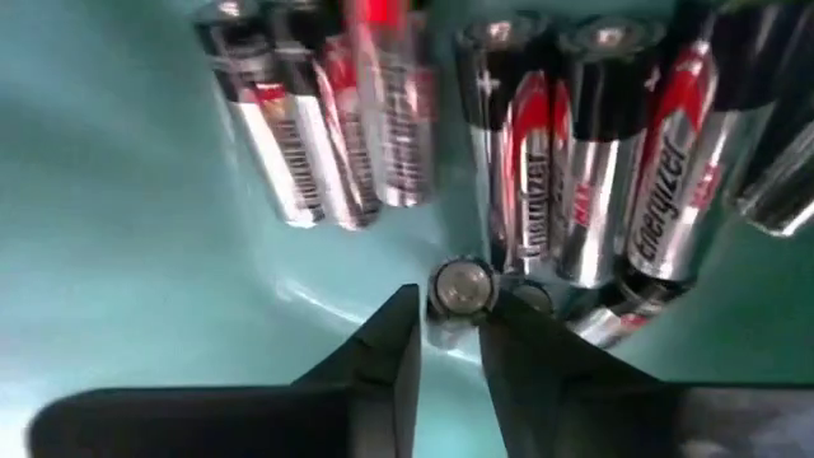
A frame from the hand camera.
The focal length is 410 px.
Are the gripper fingertips closer than 3 cm to the upright battery at (458, 289)?

yes

